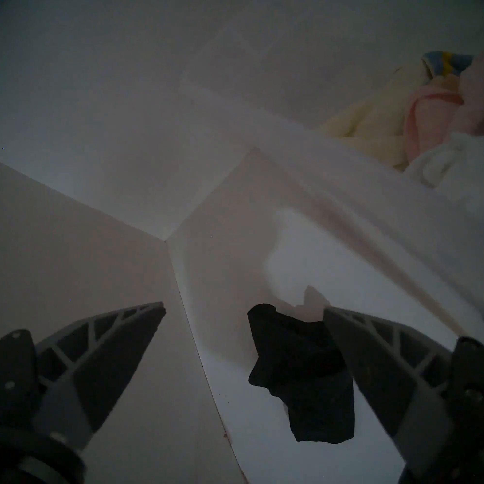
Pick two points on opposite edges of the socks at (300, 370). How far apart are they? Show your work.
Real size ≈ 13.1 cm
Endpoints: (300, 320), (302, 441)
Apparent size = √((302 - 300)² + (441 - 320)²) = 121 px
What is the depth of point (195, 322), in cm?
39.5
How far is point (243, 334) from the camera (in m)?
0.327
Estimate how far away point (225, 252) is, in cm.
40.3
